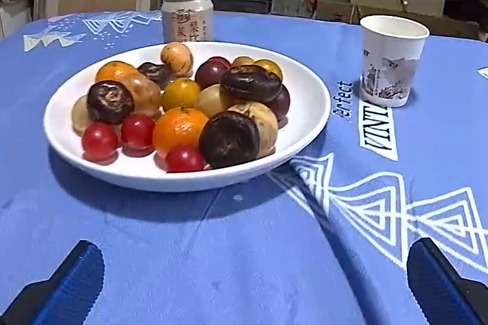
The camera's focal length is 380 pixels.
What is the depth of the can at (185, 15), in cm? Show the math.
Actual size ≈ 6.2 cm
Endpoints: (161, 16), (212, 14)
Size in pixels = √((212 − 161)² + (16 − 14)²) = 51 px
Depth = focal length × actual size / size in pixels = 380 × 6.2 / 51 = 46.2 cm
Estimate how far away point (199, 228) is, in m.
0.246
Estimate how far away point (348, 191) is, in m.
0.279
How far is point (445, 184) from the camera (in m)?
0.280
